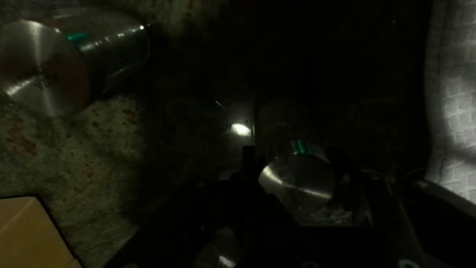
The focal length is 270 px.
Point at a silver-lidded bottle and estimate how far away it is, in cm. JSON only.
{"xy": [70, 55], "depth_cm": 11.8}
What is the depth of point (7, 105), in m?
0.229
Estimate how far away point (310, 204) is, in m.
0.141
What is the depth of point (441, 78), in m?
0.199
